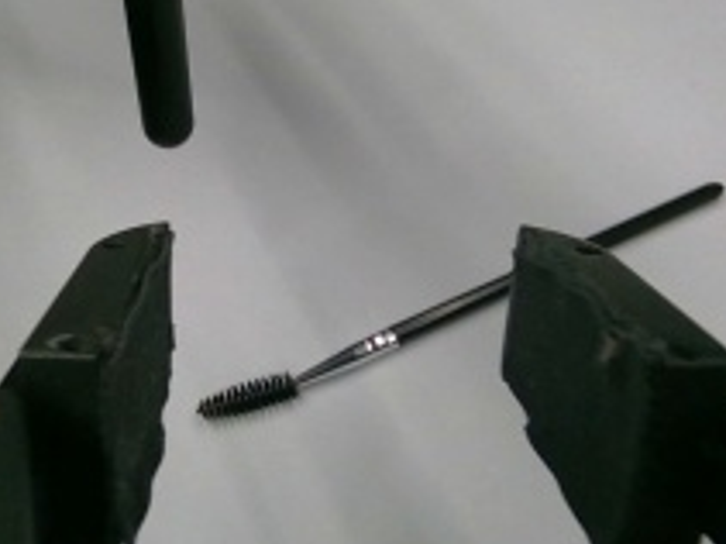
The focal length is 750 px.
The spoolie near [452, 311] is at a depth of 8.4in.
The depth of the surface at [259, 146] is 9.9in.
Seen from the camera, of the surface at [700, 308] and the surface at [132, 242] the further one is the surface at [700, 308].
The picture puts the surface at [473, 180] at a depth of 9.6in.
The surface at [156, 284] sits 3.6in from the camera.
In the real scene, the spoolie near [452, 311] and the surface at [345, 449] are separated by 1.9in, point to point.
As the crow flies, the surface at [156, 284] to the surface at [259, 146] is 6.6in.
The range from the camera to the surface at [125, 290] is 3.2in.
